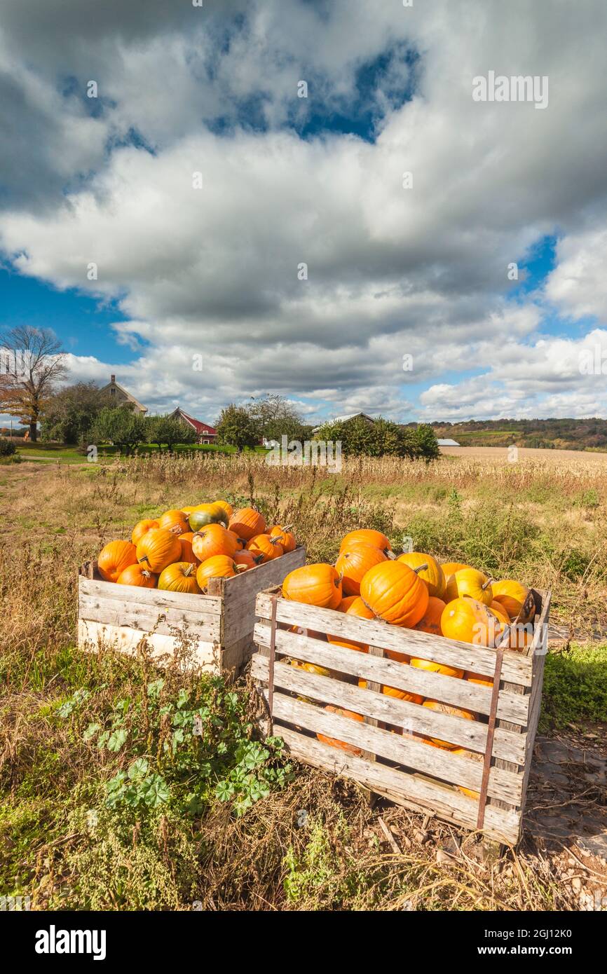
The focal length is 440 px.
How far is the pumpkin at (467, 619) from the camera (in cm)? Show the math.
Endpoints: (440, 622), (500, 622)
Real size ≈ 31.3 cm
Size in the image = 500 - 440 = 60 px
Distance = focal length · real size / size in the image = 440 · 31.3 / 60 = 229.5 cm
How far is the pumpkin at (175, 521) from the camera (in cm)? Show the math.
Endpoints: (158, 522), (188, 522)
Real size ≈ 28.6 cm
Size in the image = 188 - 158 = 30 px
Distance = focal length · real size / size in the image = 440 · 28.6 / 30 = 419.5 cm
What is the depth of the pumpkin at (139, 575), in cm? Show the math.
Endpoints: (117, 578), (157, 582)
Real size ≈ 32.1 cm
Size in the image = √((157 - 117)² + (582 - 578)²) = 40 px
Distance = focal length · real size / size in the image = 440 · 32.1 / 40 = 353.1 cm
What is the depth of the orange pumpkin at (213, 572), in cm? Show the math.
Endpoints: (196, 582), (233, 560)
Real size ≈ 33.1 cm
Size in the image = √((233 - 196)² + (582 - 560)²) = 43 px
Distance = focal length · real size / size in the image = 440 · 33.1 / 43 = 338.7 cm
